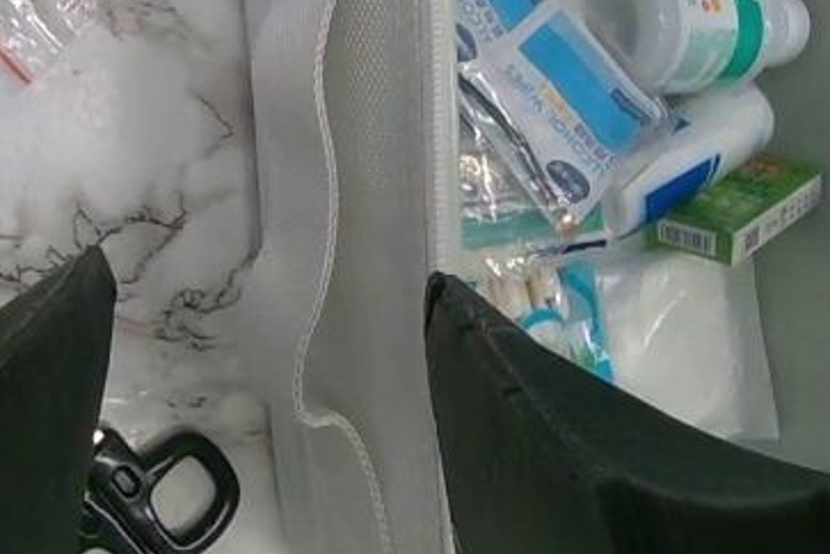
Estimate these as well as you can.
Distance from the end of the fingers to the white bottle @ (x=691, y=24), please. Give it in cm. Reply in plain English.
The distance from the fingertips to the white bottle @ (x=691, y=24) is 18.7 cm.
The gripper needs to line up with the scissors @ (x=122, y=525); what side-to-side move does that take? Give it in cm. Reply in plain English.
I need to move sideways to line up with the scissors @ (x=122, y=525), and the move is 4.0 cm left.
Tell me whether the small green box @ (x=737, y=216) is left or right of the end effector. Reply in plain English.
Relative to my fingers, the small green box @ (x=737, y=216) is on my right.
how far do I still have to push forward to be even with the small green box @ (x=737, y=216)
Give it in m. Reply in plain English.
Along where the gripper points, the separation between its tips and the small green box @ (x=737, y=216) is 0.105 m.
